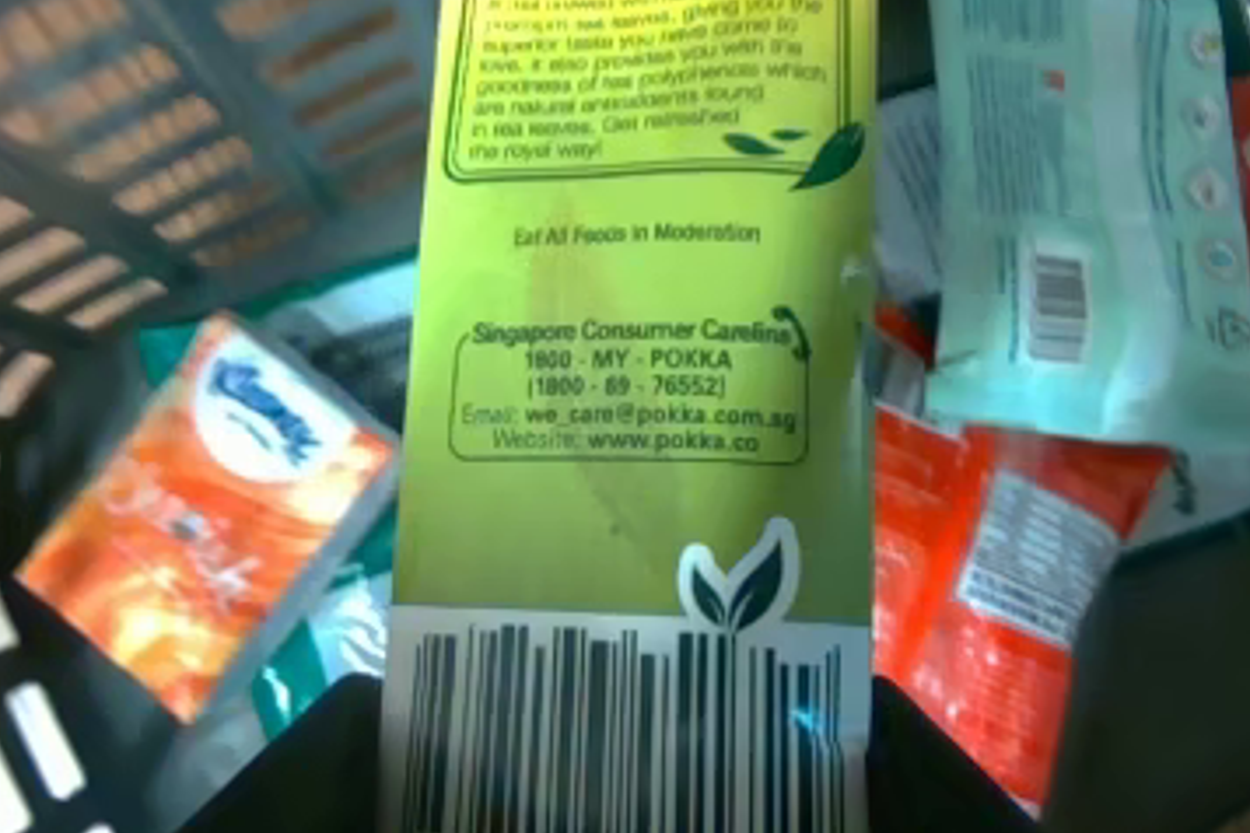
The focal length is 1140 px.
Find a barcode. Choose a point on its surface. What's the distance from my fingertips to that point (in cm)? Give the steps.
Where the fingertips would meet: at (585, 739), depth ≈ 9.5 cm
Barcode: at (625, 750), depth ≈ 7.5 cm
Forward = object depth - fingertip depth = 7.5 - 9.5 = -2.0 cm
Right of the fingertips ≈ 0.3 cm
Down from the fingertips ≈ -0.7 cm
Total distance = √(forward² + right² + down²) = √((-2.0)² + 0.3² + (-0.7)²) = 2.1 cm
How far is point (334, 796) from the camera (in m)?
0.08
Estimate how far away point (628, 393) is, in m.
0.08
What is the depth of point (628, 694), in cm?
7.5
